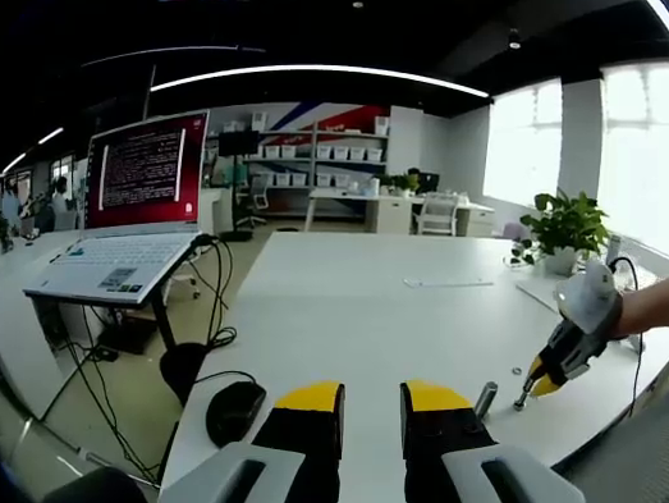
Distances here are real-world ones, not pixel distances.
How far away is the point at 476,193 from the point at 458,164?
1.088m

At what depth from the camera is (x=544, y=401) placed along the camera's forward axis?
280 millimetres

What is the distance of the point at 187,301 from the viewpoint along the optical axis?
2312 mm

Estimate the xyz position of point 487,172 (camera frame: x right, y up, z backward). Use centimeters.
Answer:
(271.9, 147.6, -416.3)

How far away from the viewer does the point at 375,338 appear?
491 millimetres

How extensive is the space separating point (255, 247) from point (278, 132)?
3087 millimetres

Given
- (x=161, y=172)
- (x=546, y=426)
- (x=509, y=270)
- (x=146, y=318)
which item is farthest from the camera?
(x=146, y=318)

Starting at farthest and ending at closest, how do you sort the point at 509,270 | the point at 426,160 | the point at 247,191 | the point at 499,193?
the point at 426,160
the point at 247,191
the point at 499,193
the point at 509,270

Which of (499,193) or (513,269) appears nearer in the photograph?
(513,269)

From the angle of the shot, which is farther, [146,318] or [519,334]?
[146,318]

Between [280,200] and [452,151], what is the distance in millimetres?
4041

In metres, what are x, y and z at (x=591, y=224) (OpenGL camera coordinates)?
(0.990, 0.123, -0.691)

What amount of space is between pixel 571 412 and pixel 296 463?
0.459 metres

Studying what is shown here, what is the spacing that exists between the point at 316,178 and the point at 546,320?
18.103 ft

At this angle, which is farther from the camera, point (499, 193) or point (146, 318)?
point (499, 193)

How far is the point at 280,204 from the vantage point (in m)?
5.755

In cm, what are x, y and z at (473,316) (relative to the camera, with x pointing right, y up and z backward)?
(32.4, -15.3, -56.0)

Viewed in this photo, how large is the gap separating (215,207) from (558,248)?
13.662ft

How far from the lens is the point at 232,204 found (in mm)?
4158

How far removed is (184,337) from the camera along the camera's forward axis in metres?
1.780

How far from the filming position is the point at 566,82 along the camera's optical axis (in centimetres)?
200.8

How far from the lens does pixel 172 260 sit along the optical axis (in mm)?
369

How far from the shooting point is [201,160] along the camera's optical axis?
469 millimetres
